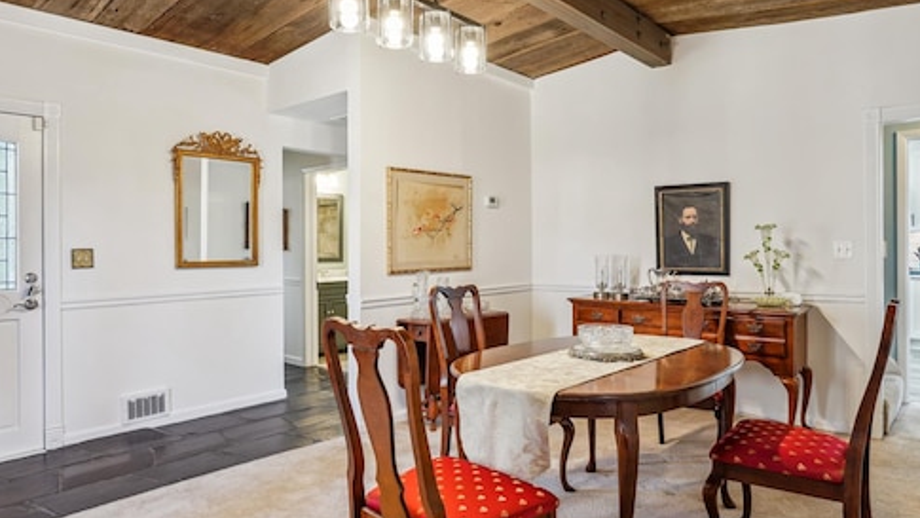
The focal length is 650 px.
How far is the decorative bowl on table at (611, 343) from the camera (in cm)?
280.5
